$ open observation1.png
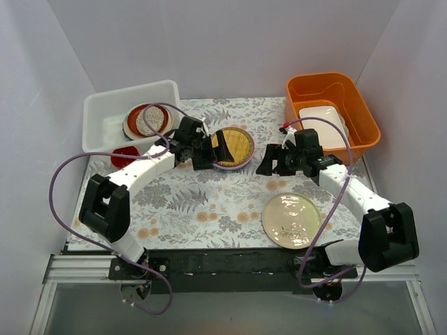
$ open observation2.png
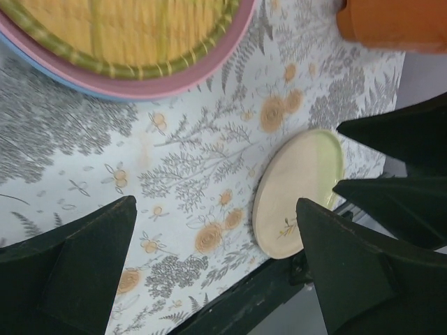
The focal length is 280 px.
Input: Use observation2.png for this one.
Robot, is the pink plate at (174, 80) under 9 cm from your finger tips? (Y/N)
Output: N
